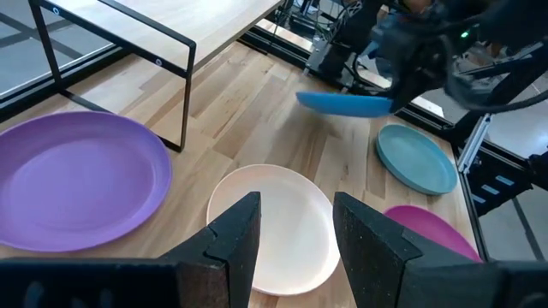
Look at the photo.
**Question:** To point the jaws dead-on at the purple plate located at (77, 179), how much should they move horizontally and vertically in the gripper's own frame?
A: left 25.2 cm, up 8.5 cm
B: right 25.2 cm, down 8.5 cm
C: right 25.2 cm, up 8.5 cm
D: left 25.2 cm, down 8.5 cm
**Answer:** D: left 25.2 cm, down 8.5 cm

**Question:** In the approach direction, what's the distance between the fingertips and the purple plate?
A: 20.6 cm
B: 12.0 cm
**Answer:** A: 20.6 cm

